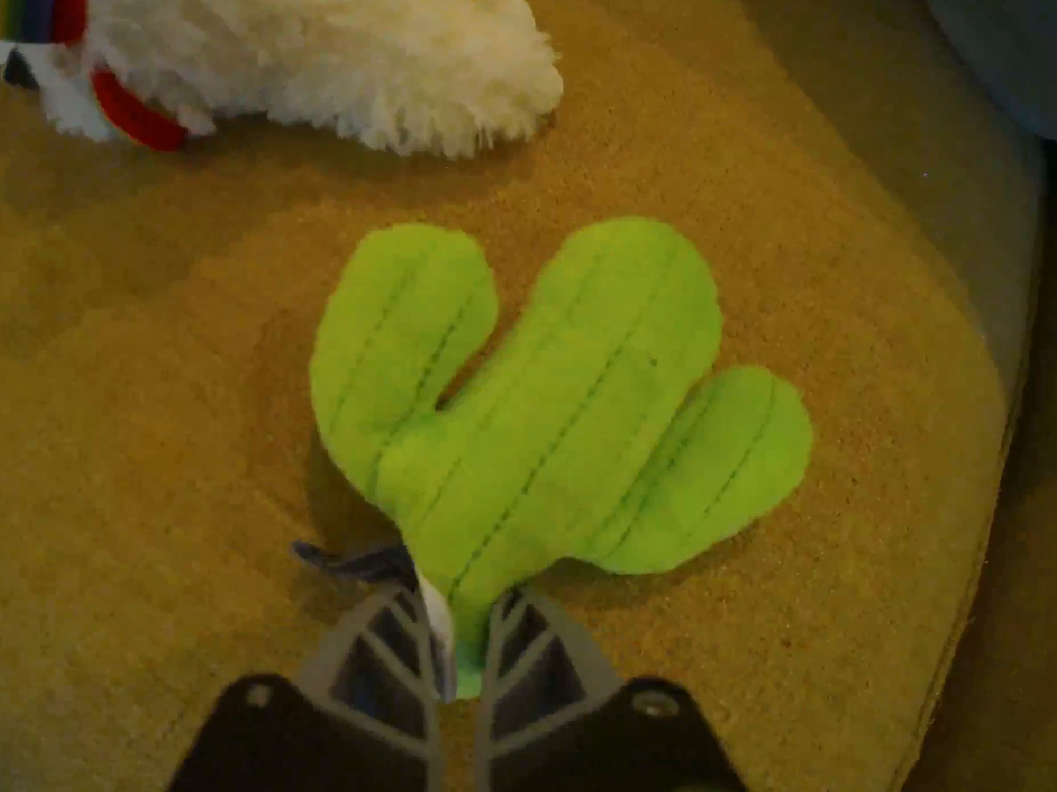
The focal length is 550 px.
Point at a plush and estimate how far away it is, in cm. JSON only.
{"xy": [588, 446], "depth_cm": 9.8}
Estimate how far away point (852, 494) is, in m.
0.14
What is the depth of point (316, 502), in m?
0.13
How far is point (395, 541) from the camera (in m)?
0.12
